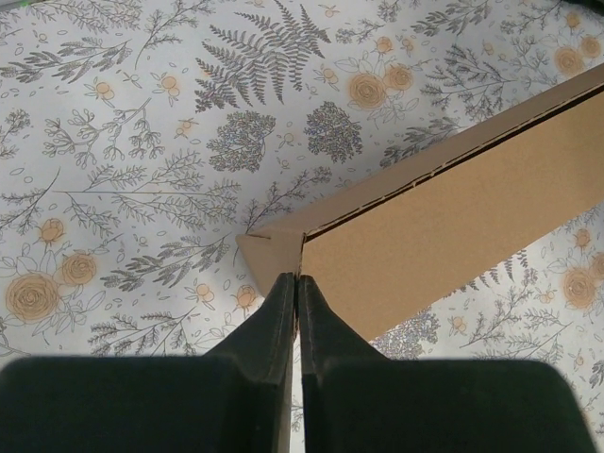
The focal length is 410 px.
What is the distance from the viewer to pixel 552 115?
0.727ft

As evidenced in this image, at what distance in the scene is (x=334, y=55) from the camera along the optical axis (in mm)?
416

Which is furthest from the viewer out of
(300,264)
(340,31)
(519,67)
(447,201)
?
(519,67)

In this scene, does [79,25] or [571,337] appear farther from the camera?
[571,337]

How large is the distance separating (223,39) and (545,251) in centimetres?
40.3

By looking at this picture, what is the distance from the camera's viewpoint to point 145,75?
1.232ft

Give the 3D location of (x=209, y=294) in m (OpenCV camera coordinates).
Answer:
(-0.082, 0.061, 0.360)

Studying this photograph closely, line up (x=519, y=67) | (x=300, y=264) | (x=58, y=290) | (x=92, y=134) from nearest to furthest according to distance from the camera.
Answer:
(x=300, y=264), (x=58, y=290), (x=92, y=134), (x=519, y=67)

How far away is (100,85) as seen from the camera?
1.201 ft

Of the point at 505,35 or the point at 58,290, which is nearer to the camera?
the point at 58,290

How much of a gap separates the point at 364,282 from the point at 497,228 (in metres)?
0.083

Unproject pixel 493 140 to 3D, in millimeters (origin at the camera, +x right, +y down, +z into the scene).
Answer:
(100, -45, 210)

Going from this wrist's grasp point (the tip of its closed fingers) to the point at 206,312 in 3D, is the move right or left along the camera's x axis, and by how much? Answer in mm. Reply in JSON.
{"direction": "left", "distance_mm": 83}

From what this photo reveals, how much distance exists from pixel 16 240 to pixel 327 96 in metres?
0.307

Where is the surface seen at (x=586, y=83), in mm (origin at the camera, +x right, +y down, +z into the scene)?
(163, -82, 229)

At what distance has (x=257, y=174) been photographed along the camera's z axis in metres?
0.384

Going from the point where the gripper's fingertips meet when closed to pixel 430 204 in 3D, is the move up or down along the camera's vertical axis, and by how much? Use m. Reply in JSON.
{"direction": "up", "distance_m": 0.031}

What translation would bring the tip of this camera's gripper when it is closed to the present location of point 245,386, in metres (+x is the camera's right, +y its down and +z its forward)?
(-0.005, -0.004, -0.107)

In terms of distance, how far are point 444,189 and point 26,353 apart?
34.1 centimetres

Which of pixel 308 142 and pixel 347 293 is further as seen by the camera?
pixel 308 142

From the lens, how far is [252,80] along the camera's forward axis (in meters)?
0.395

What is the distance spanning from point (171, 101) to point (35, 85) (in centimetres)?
11.5

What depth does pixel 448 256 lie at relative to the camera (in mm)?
207

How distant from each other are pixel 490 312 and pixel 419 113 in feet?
0.720

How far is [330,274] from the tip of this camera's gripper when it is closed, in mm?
40

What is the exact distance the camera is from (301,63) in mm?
408

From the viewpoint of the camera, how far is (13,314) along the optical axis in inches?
12.90
